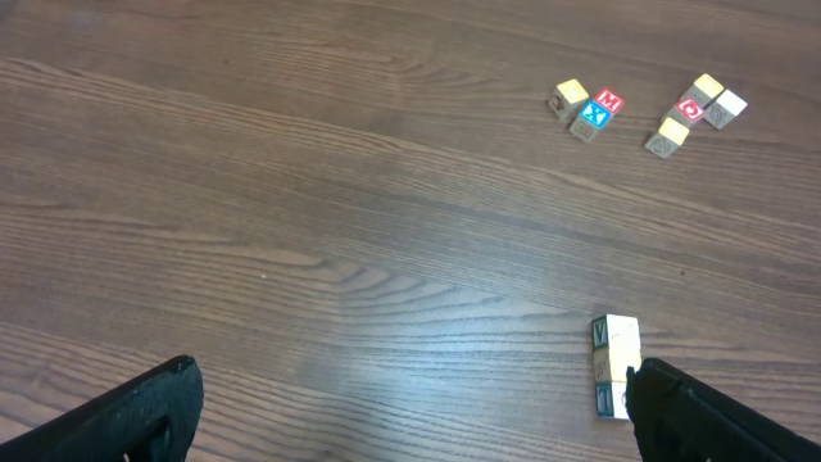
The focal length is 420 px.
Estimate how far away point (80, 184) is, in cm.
42.5
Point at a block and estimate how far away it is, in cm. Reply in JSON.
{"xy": [568, 96], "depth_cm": 49.4}
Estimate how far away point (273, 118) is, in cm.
47.8
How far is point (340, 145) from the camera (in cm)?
47.3
